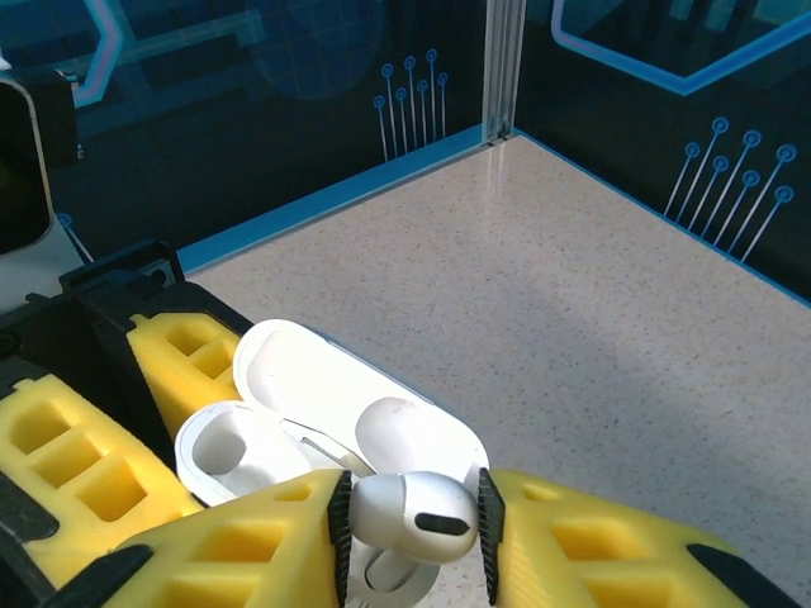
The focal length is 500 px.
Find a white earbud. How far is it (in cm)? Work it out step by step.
Pixel: (421, 516)
Endpoints: (350, 518), (477, 518)
Apparent size = 477 - 350 = 127 px
True size ≈ 2.2 cm
Depth = focal length × true size / apparent size = 500 × 2.2 / 127 = 8.7 cm
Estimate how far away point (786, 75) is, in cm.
47.4
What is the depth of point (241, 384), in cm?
10.8
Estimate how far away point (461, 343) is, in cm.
52.3
